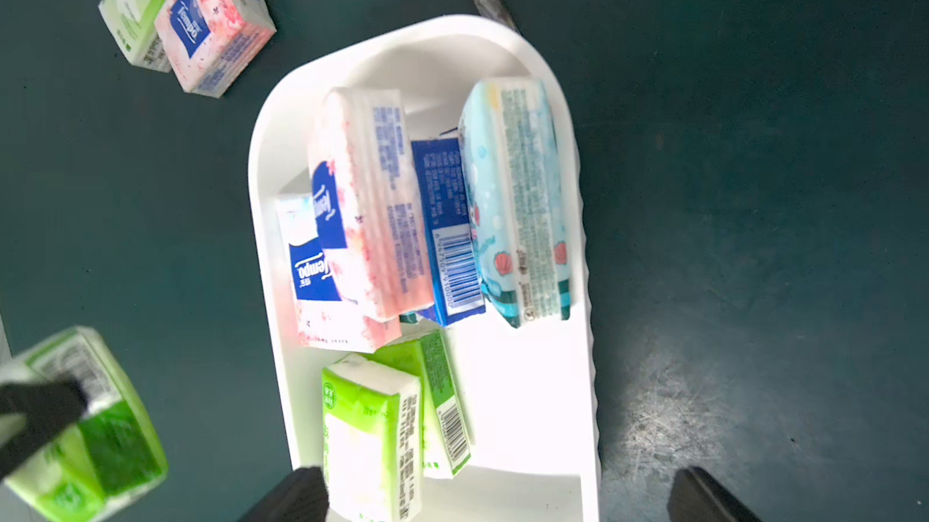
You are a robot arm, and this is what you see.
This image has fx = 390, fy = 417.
(1) After the teal pack at (519, 201) and the light green pack at (85, 434) trade places, the light green pack at (85, 434) ends up on which side of where it started in the image, left or right?
Solution: right
(2) If you spun the picture half a turn, which of the teal pack at (519, 201) or the light green pack at (85, 434) would sit higher in the frame?
Solution: the light green pack
(3) If you walked around to the far side and faced the camera, would the teal pack at (519, 201) be on your left or right relative to the light green pack at (85, 434)?
Solution: left
